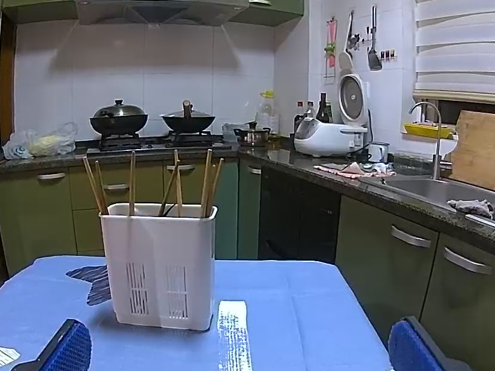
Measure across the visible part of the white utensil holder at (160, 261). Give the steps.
True size: about 14.0 cm
Edges: (106, 263), (214, 268)
Apparent size = sqrt((214 - 106)^2 + (268 - 263)^2) = 108 px
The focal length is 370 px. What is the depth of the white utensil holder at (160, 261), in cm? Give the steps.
Distance = focal length * true size / apparent size = 370 * 14.0 / 108 = 48.0 cm
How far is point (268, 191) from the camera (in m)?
1.608
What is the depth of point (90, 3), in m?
1.556
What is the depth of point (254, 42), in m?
2.320
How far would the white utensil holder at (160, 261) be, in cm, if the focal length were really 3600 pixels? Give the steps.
Distance = focal length * true size / apparent size = 3600 * 14.0 / 108 = 466.7 cm
